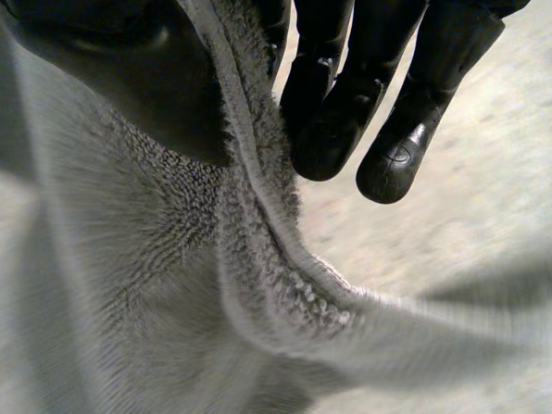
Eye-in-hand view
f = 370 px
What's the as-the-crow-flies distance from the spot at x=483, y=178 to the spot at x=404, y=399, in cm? roughly 36.5 cm
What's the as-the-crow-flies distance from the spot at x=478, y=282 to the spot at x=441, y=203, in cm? roughly 13.1 cm
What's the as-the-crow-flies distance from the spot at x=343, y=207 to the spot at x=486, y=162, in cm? roughly 25.6 cm
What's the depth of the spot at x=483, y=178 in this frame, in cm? roughly 59.7 cm
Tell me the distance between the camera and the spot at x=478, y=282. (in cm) roughly 54.7 cm
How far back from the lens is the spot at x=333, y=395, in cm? roughly 49.7 cm
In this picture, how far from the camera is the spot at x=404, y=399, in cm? roughly 49.7 cm
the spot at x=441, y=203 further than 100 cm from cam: nope
